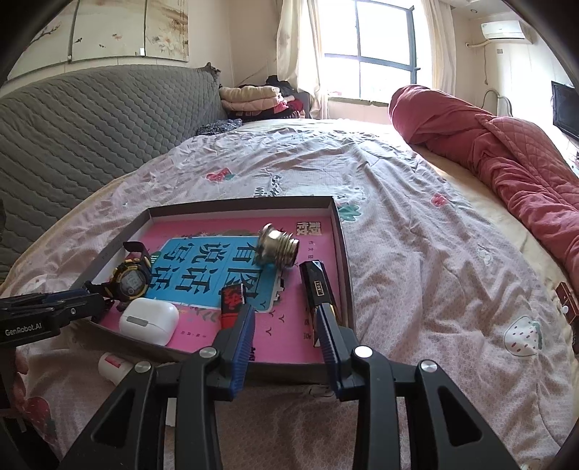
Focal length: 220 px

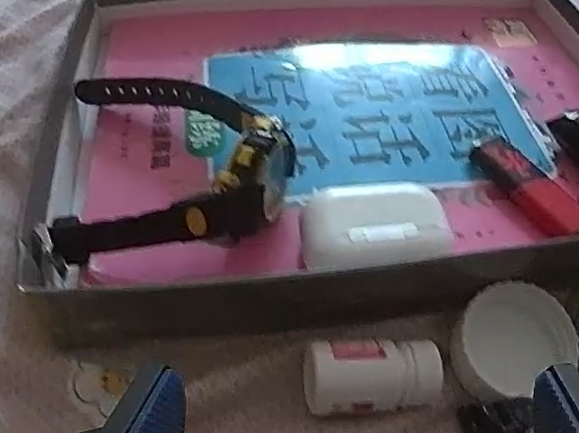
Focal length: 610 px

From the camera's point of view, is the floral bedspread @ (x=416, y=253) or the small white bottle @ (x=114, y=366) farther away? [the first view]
The floral bedspread.
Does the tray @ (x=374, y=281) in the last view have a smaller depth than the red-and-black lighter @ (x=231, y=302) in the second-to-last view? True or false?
False.
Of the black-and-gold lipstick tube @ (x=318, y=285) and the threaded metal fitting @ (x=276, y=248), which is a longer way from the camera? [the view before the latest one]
The threaded metal fitting.
